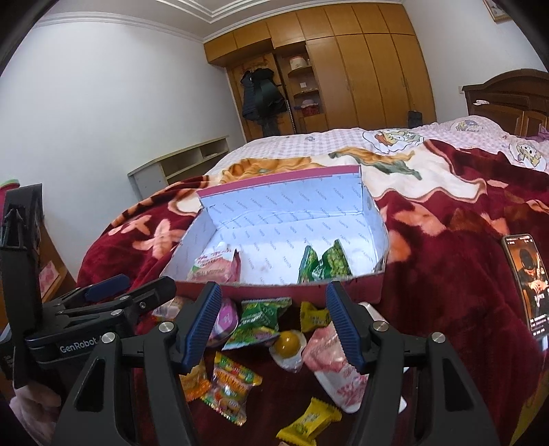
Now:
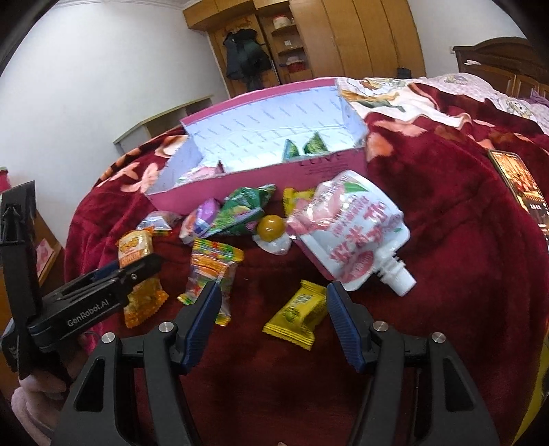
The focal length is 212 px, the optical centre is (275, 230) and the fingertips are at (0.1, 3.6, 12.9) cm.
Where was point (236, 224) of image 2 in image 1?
[254, 343]
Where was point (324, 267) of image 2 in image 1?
[331, 398]
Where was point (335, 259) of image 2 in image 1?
[341, 394]
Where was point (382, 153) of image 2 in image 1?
[399, 258]
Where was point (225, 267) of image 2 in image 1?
[246, 389]
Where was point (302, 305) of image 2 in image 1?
[309, 423]
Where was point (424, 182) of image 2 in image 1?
[437, 298]
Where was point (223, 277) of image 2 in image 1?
[242, 394]
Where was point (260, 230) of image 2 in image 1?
[276, 346]
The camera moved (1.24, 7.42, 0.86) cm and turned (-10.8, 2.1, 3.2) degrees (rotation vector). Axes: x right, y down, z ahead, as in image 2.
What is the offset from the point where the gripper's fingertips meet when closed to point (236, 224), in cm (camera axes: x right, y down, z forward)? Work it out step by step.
Match in image 1: (254, 343)
Lens distortion: too large to triangulate
Estimated depth ~ 17.9 cm
Right of the camera = (x - centre x) * depth / focal length = (236 - 275) * 17.9 / 212 = -3.3 cm
Down from the camera = (y - centre y) * depth / focal length = (224 - 230) * 17.9 / 212 = -0.5 cm
Offset = (right, down, depth) - fingertips = (-3.3, -0.5, 17.9) - (0.1, 3.6, 12.9) = (-3.4, -4.1, 5.0) cm
Is that point where the fingertips would close? no
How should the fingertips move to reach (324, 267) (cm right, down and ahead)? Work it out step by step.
Match in image 1: (331, 398)
Lens distortion: too large to triangulate
Estimated depth ~ 12.9 cm
Right of the camera = (x - centre x) * depth / focal length = (324 - 275) * 12.9 / 212 = 3.0 cm
Down from the camera = (y - centre y) * depth / focal length = (267 - 230) * 12.9 / 212 = 2.3 cm
Offset = (right, down, depth) - fingertips = (3.0, 2.3, 12.9) - (0.1, 3.6, 12.9) = (2.9, -1.3, 0.0) cm
Is that point where the fingertips would close? maybe
